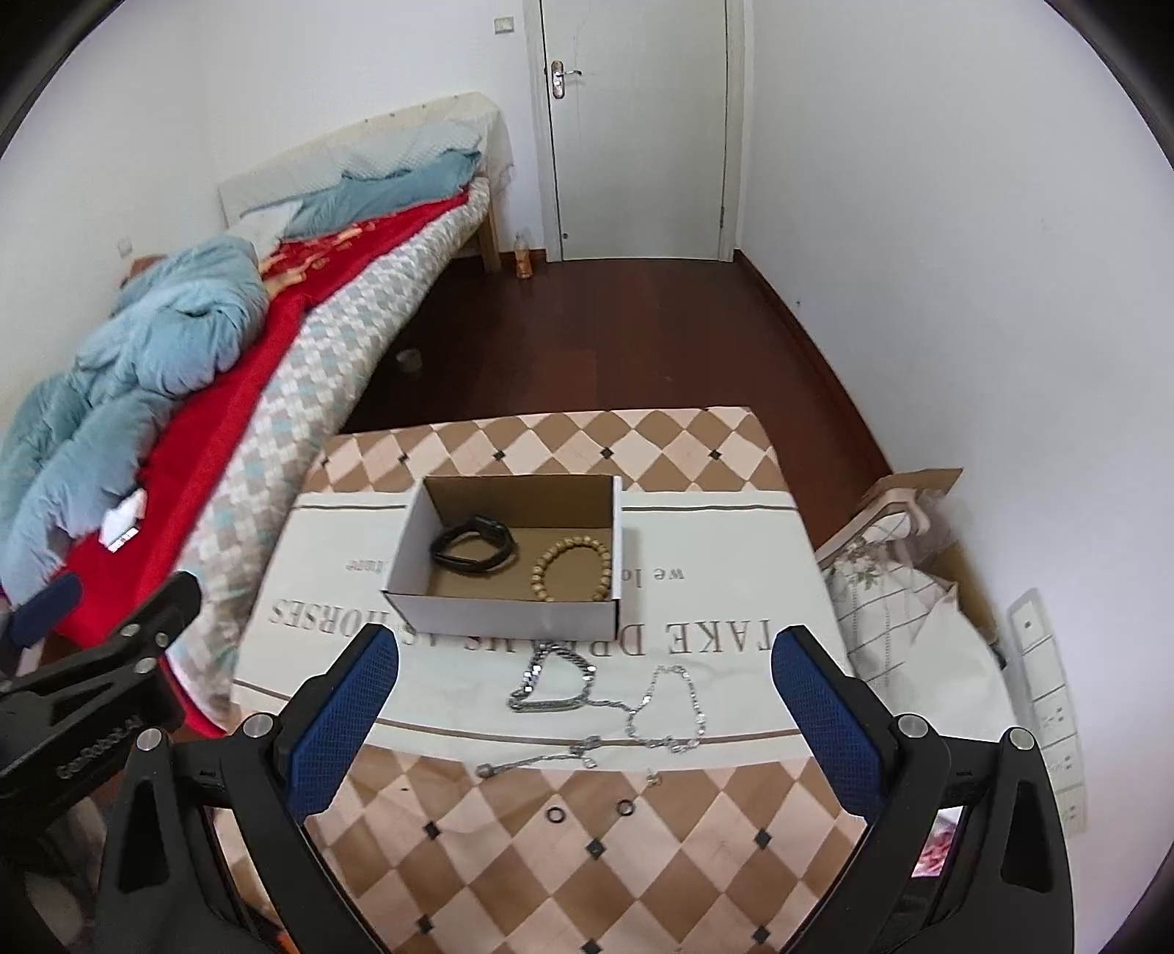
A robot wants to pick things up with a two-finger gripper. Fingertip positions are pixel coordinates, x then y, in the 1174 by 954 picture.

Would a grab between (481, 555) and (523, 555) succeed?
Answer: Yes

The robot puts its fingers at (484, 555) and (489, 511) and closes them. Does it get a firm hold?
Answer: No

